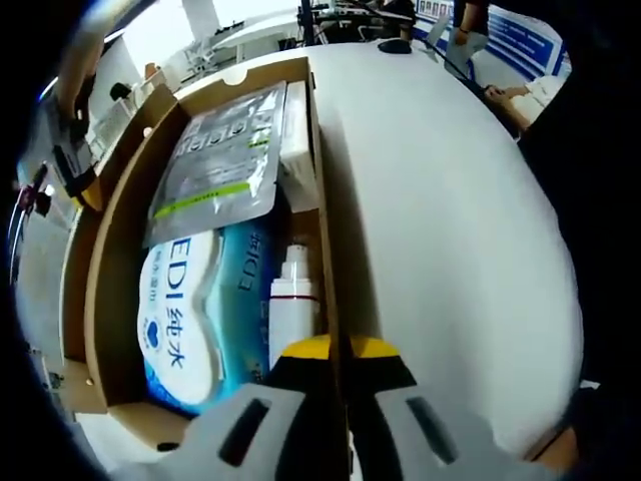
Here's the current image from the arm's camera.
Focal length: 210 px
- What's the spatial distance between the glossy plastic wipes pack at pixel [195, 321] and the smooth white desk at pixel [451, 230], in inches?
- Somewhere around 8.1 inches.
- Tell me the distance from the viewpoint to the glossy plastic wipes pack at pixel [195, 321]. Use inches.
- Approximately 3.3 inches.
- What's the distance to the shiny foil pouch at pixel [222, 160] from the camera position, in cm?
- That's 12.4 centimeters.
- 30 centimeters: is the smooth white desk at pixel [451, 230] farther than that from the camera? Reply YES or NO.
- NO
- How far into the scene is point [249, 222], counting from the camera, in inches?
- 4.8 inches.
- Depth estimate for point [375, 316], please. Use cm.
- Estimated at 14.7 centimeters.
